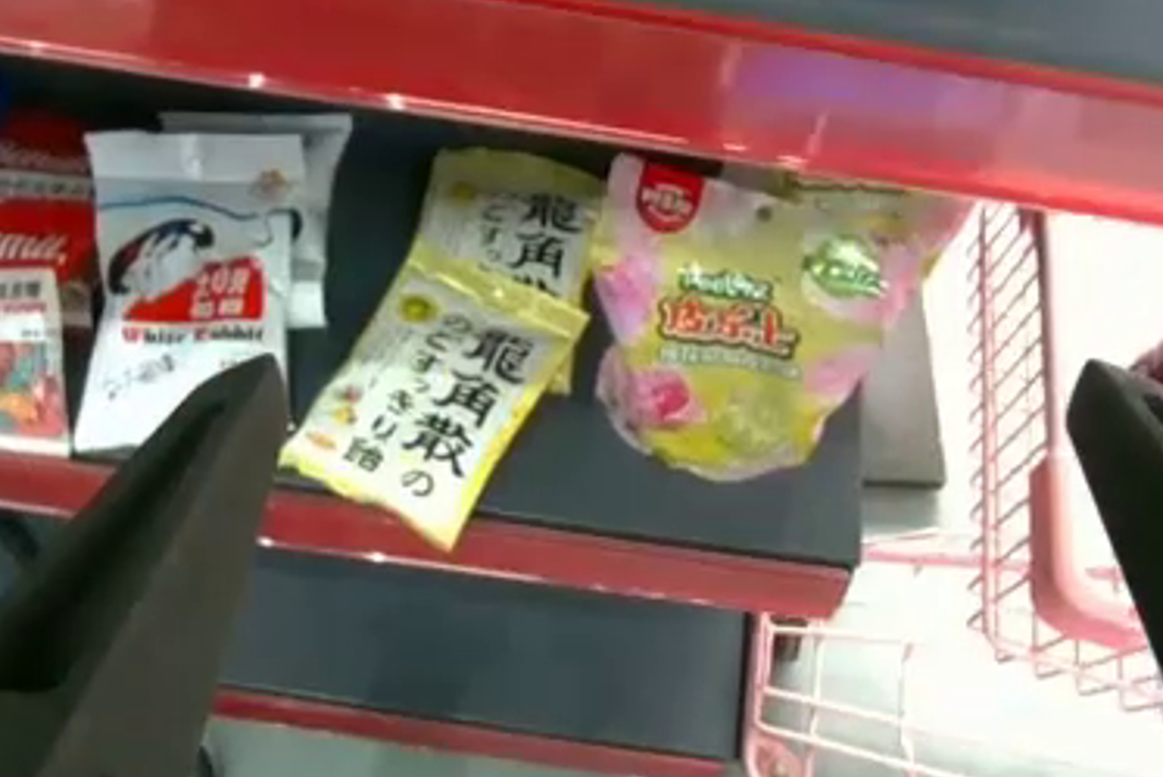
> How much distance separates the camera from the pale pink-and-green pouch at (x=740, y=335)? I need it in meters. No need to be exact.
0.58 m
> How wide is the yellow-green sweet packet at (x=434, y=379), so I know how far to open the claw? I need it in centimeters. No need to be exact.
12 cm
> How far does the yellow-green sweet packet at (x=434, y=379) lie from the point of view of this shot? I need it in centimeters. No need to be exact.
67 cm
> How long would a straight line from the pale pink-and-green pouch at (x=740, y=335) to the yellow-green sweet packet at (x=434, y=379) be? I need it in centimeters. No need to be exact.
21 cm
